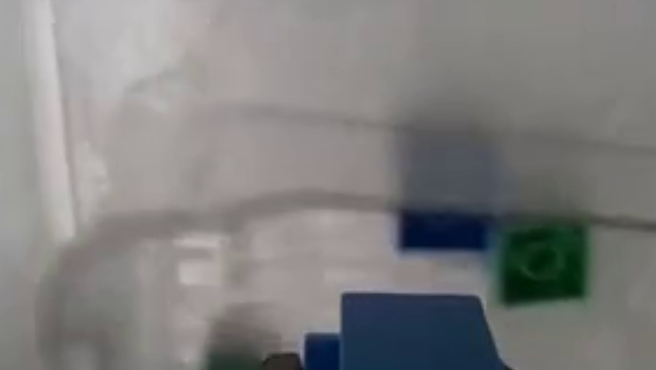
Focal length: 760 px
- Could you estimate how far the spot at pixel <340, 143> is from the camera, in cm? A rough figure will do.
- 27cm
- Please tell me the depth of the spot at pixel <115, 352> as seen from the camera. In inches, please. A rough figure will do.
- 12in
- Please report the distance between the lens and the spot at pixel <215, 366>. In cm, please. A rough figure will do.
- 31cm
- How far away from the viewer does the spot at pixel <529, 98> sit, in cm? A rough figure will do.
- 27cm
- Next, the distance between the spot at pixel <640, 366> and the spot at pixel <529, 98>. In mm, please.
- 128mm
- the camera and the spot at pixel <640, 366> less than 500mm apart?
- yes
